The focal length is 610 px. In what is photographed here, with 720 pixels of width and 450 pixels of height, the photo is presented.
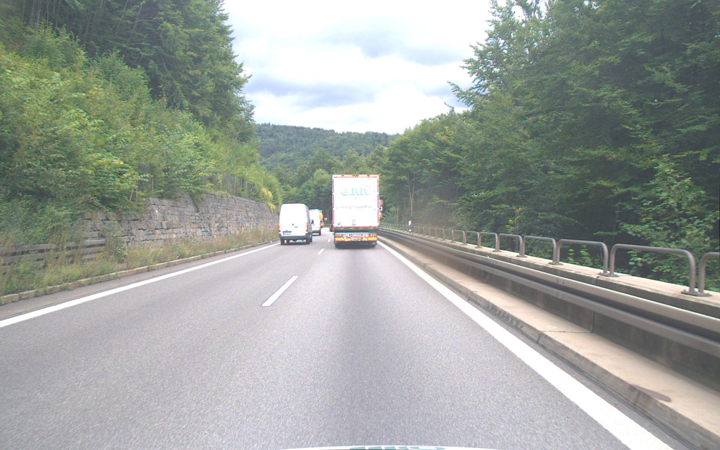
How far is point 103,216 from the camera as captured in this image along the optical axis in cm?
1817

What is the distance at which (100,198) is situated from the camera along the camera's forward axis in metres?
18.8

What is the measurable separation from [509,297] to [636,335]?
4.39 meters

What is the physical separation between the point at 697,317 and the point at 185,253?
1979 centimetres

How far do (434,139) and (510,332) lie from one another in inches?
1739

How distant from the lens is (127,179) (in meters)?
20.7

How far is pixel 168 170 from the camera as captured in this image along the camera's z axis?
2699cm

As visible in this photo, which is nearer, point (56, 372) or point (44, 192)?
point (56, 372)

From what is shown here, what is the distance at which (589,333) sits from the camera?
764cm

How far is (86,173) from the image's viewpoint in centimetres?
1601

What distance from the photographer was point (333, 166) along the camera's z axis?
1261 inches

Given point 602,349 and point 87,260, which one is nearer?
point 602,349

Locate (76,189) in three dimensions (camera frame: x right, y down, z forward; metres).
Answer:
(-7.74, -0.81, 16.18)

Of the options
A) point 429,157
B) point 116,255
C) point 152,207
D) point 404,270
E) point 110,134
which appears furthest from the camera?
point 429,157

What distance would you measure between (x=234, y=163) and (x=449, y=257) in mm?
32061

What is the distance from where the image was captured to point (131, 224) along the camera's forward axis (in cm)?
2021

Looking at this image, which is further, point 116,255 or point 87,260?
point 116,255

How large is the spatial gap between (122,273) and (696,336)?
556 inches

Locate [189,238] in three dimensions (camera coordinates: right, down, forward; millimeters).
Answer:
(-7732, 723, 26617)

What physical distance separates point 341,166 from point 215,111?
84.0 ft

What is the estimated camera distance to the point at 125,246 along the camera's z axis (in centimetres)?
1772

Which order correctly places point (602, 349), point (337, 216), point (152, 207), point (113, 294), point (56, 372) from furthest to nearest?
point (337, 216) > point (152, 207) > point (113, 294) > point (602, 349) > point (56, 372)

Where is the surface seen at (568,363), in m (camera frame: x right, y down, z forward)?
(2.23, 1.49, 6.66)
